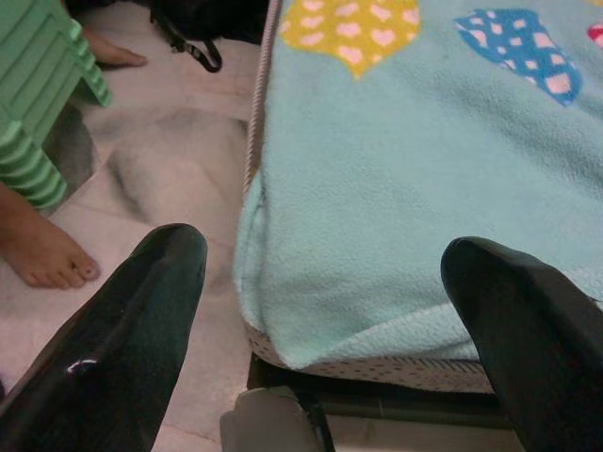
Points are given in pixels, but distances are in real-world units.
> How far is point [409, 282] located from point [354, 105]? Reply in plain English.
The direct distance between point [409, 282] and point [354, 105] works out to 14.2cm.
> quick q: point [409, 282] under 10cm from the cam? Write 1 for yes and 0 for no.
0
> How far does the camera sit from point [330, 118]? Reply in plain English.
The camera sees point [330, 118] at a depth of 27.9cm.
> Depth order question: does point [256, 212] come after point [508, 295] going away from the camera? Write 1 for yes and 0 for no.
1
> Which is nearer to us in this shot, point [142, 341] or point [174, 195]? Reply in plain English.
In this photo, of point [142, 341] and point [174, 195], the one closer to the camera is point [142, 341].
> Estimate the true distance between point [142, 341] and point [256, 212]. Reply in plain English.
The distance separating point [142, 341] and point [256, 212] is roughly 17.8cm.
